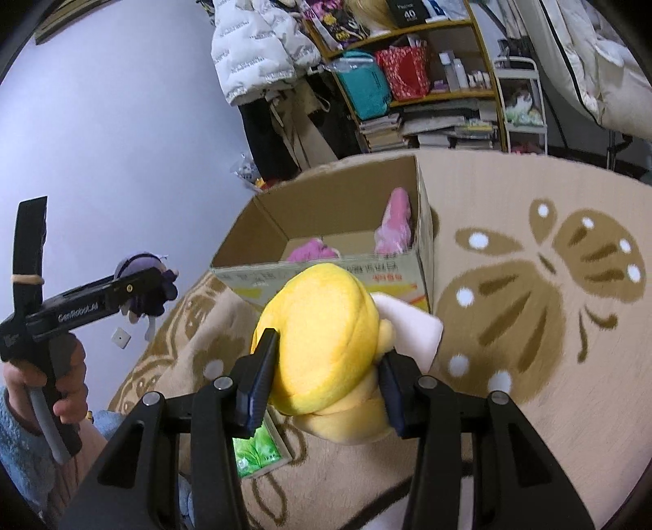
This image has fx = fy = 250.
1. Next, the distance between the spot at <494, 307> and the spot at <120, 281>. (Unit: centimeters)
About 34.2 centimeters apart.
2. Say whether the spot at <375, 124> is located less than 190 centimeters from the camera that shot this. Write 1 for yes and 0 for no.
1
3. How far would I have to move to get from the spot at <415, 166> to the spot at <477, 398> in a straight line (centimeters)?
approx 25.5 centimeters
